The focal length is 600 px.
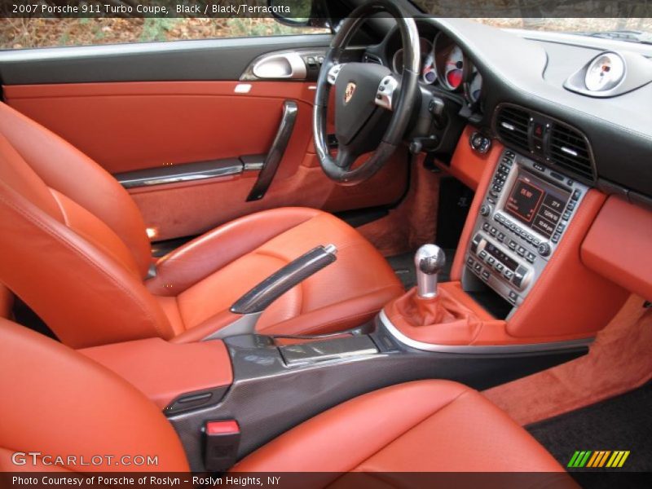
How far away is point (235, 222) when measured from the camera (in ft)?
5.38

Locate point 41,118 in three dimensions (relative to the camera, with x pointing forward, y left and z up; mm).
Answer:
(1702, 803, 355)

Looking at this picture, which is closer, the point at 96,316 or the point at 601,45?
the point at 96,316

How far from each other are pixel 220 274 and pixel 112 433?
93cm

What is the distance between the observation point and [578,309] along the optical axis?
1.31 meters

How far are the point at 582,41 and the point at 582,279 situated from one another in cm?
62

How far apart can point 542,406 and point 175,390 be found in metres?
0.94

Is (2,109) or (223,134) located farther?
(223,134)

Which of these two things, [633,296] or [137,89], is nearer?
[633,296]

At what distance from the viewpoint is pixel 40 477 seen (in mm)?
555

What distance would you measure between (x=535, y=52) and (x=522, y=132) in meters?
0.27

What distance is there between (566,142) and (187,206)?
3.96ft

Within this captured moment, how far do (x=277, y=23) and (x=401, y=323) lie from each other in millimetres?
1245

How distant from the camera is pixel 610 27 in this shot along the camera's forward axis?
1.57 metres

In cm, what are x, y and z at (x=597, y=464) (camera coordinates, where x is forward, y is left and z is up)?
(147, -66, -54)

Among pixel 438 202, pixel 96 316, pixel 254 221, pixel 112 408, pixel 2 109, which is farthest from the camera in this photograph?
pixel 438 202

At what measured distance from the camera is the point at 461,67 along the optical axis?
1525 mm

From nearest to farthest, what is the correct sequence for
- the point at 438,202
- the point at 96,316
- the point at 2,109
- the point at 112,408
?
the point at 112,408 < the point at 96,316 < the point at 2,109 < the point at 438,202

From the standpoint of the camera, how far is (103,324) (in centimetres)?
98

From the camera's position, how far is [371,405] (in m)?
1.02

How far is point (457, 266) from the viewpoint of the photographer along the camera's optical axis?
148 cm

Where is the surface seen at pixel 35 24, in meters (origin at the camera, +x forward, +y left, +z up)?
(1.90, 0.91, 0.69)

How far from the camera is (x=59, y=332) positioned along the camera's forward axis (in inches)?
38.4
